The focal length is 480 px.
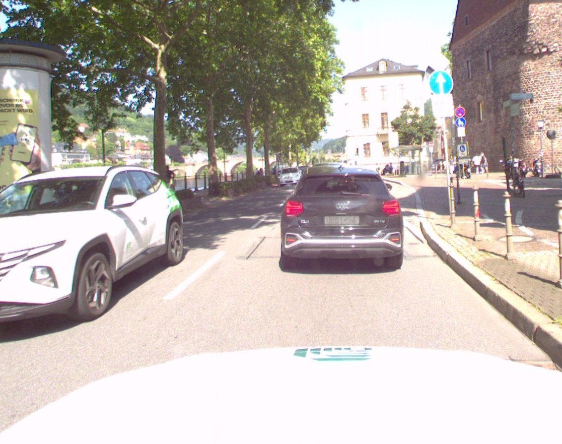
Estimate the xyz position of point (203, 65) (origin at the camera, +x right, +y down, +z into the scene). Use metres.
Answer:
(-3.57, -7.25, 22.20)

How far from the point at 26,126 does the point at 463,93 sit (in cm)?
4797

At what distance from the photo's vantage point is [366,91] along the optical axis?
66524mm

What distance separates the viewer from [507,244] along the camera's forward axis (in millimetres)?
7163

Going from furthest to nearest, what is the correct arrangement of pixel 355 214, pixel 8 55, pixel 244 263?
1. pixel 8 55
2. pixel 244 263
3. pixel 355 214

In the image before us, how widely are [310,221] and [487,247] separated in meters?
2.79

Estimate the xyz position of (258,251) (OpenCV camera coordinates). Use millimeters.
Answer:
(-352, 486, 8600)

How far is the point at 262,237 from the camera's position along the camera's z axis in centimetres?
1020

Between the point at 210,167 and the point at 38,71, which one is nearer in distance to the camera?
the point at 38,71

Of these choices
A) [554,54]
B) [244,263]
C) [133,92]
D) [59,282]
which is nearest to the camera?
[59,282]

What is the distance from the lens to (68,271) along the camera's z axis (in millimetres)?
5376

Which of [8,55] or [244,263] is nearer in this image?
[244,263]

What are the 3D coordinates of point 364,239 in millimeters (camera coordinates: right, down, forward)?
(1123, 219, 6378)

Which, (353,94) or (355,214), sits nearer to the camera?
(355,214)

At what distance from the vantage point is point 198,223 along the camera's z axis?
14236mm

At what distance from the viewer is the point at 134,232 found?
6.45 meters

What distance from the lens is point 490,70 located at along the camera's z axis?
140 feet

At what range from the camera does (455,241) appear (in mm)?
7752

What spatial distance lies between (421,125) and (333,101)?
43.5 ft

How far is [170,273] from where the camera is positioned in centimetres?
744

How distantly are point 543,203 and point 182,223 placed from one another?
983 centimetres

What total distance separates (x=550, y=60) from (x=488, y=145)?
10.9m

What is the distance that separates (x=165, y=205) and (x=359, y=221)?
316 cm
